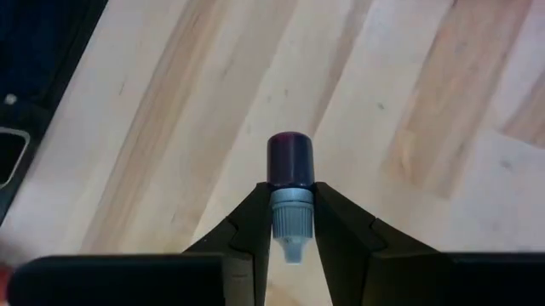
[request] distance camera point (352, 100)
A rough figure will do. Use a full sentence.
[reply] Point (352, 100) sits 17 cm from the camera.
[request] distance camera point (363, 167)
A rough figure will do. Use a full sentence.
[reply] Point (363, 167) sits 17 cm from the camera.
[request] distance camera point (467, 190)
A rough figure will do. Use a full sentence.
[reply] Point (467, 190) sits 16 cm from the camera.
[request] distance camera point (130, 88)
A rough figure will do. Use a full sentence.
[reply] Point (130, 88) sits 20 cm from the camera.
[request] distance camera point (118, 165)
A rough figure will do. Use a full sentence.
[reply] Point (118, 165) sits 20 cm from the camera.
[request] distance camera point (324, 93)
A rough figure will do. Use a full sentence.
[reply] Point (324, 93) sits 18 cm from the camera.
